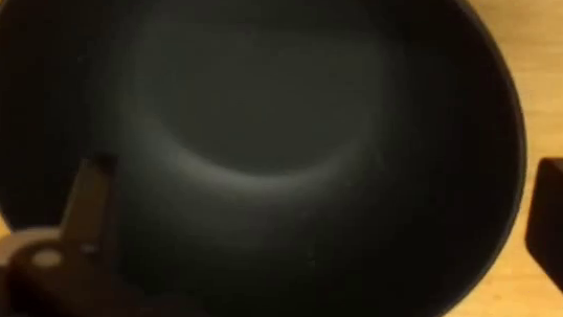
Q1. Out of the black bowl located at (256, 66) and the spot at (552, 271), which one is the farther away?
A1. Of the black bowl located at (256, 66) and the spot at (552, 271), the more distant from the viewpoint is the black bowl located at (256, 66).

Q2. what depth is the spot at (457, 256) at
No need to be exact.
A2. Looking through the camera, the spot at (457, 256) is about 26 cm away.

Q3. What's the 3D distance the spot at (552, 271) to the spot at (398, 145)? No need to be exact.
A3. distance from the spot at (552, 271) to the spot at (398, 145) is roughly 13 cm

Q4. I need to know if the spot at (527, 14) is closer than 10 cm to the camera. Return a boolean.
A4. false

